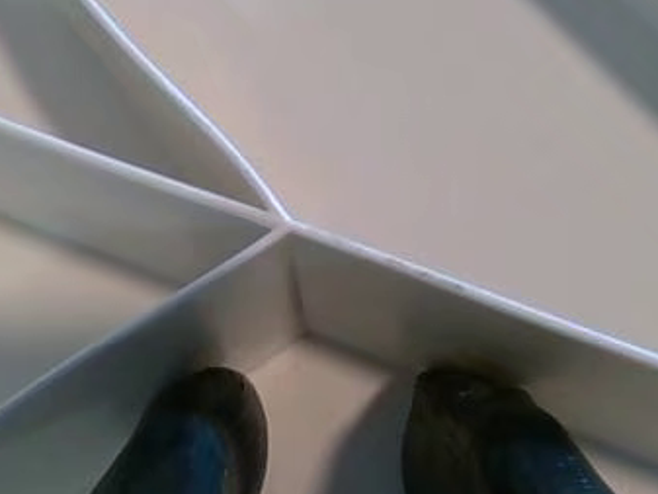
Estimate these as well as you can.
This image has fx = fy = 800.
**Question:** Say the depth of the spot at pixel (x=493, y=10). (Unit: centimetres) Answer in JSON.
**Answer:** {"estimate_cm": 12.4}

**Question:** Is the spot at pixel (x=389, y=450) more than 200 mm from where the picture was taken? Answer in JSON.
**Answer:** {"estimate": false}

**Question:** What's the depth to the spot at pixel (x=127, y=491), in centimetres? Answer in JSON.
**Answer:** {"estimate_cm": 6.8}

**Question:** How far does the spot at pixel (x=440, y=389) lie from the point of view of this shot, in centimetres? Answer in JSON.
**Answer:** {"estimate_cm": 8.4}

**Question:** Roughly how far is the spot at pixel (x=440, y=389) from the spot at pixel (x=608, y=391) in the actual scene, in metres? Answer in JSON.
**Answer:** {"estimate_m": 0.021}

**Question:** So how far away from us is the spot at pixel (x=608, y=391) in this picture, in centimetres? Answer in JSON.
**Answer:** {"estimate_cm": 9.1}

